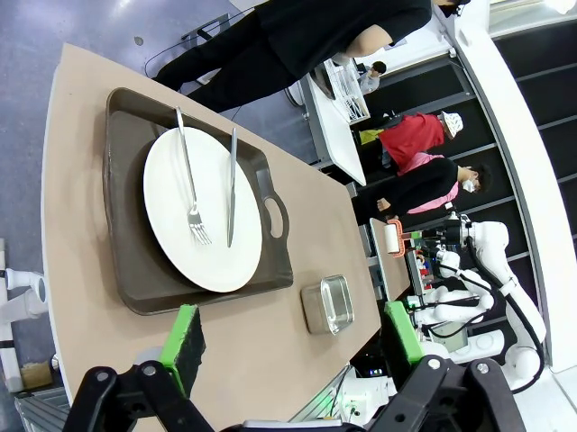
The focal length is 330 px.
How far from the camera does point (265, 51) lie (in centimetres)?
106.3

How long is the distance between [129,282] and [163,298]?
53 millimetres

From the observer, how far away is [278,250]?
0.64m

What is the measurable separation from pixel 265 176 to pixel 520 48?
4.78m

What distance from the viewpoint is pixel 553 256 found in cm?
312.7

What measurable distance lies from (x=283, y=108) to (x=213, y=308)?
2.94 metres

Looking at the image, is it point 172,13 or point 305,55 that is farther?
point 172,13

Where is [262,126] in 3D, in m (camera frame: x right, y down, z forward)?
(-0.203, -0.768, 2.583)

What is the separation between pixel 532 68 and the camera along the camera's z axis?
10.554ft

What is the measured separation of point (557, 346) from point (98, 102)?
16.132 feet

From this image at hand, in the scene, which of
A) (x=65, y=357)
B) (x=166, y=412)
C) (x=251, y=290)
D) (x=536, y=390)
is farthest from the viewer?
(x=536, y=390)

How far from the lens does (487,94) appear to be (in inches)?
138.73

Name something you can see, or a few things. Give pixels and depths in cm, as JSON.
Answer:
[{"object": "tray", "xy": [122, 224], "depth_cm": 35.3}]

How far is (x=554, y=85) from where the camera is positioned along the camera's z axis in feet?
10.12

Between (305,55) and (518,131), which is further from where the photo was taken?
(518,131)

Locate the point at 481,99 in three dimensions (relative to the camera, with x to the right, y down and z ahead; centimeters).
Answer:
(261.2, -163.7, 366.3)

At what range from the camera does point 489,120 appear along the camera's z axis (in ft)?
12.01

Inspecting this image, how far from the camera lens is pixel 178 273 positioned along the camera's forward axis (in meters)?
0.41
